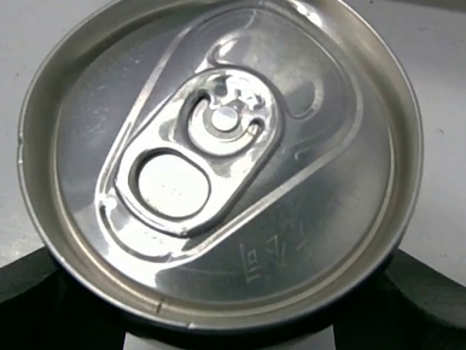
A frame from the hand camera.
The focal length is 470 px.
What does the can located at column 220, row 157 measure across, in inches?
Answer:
approximately 3 in
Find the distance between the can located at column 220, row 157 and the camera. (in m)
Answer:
approximately 0.10 m
